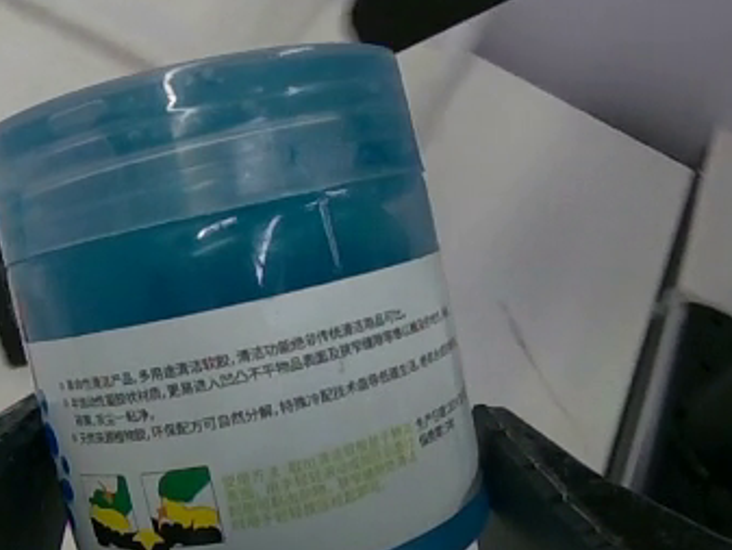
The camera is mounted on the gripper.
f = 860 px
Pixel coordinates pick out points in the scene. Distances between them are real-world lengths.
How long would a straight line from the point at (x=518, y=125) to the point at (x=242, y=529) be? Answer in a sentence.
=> They're about 547 millimeters apart.
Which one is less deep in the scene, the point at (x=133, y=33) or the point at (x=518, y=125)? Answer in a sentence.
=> The nearer one is the point at (x=133, y=33).
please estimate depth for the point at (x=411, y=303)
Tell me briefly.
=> 113 millimeters, roughly.
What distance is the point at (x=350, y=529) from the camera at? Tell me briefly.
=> Approximately 105 millimeters.
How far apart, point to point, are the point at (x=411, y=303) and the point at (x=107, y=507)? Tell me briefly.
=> Approximately 48 millimeters.
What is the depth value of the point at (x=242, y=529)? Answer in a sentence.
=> It's 102 millimeters away.
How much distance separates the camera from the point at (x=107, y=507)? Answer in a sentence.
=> The camera is 108 millimeters from the point at (x=107, y=507).
